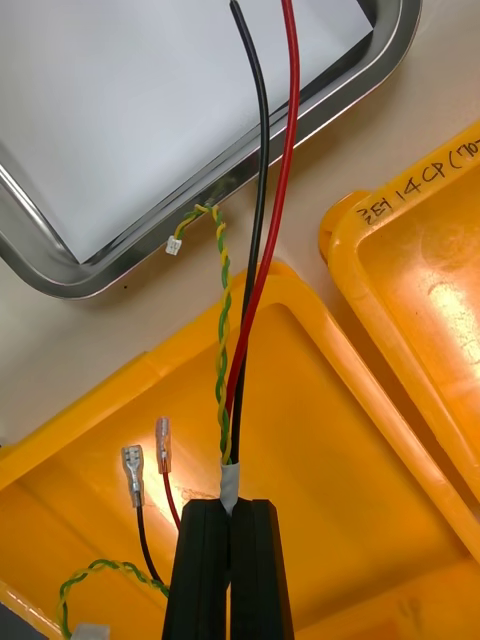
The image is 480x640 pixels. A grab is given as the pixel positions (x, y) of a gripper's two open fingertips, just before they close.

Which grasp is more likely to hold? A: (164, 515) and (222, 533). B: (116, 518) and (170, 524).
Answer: B

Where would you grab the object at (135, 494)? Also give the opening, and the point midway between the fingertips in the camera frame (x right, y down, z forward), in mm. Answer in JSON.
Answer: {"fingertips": [[128, 506], [159, 510]], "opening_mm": 26, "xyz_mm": [-72, 156, 324]}

